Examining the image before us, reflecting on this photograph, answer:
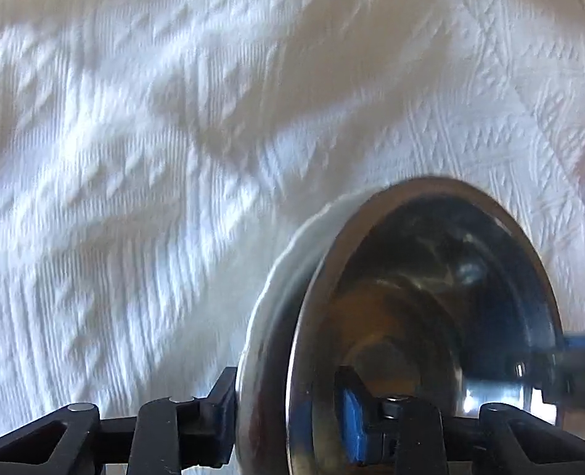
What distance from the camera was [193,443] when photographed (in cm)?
9.4

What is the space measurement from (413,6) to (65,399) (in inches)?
10.96

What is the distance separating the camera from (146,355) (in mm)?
155

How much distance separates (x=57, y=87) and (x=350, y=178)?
0.475 feet

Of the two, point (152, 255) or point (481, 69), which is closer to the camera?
point (152, 255)

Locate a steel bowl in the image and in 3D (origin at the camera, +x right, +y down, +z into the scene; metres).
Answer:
(434, 303), at (0.056, 0.026, 0.175)

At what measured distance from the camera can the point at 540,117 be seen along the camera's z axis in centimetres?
34.1

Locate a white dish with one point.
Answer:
[280,278]

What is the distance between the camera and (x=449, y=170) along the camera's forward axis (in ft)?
0.931

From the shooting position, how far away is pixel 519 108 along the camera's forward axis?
0.328 metres

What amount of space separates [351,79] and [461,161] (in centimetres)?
10.6

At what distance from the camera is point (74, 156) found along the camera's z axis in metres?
0.153

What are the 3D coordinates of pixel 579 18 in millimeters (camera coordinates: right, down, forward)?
(266, -208, 334)

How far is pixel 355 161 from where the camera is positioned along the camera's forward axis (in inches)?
9.35

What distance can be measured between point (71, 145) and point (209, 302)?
0.079 meters

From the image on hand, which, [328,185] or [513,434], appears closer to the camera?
[513,434]

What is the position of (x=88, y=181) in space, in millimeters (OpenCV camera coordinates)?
(-72, -21, 153)

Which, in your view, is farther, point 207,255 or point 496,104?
point 496,104

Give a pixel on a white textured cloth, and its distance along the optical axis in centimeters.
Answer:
(101, 106), 15.9 centimeters

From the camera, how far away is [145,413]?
0.089 meters
